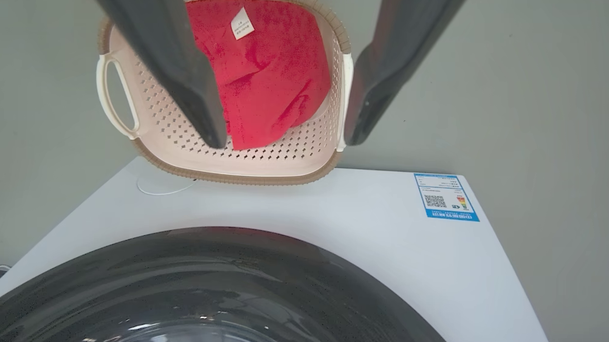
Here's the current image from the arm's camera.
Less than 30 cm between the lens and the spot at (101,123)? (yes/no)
no
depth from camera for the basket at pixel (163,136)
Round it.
approx. 43 cm
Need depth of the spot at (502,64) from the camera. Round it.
approx. 43 cm
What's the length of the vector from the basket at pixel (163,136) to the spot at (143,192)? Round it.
approx. 11 cm
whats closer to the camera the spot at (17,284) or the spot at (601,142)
the spot at (17,284)
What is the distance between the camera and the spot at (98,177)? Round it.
approx. 63 cm
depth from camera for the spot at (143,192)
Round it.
approx. 47 cm
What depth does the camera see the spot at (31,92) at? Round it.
approx. 53 cm
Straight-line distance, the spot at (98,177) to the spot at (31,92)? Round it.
approx. 21 cm
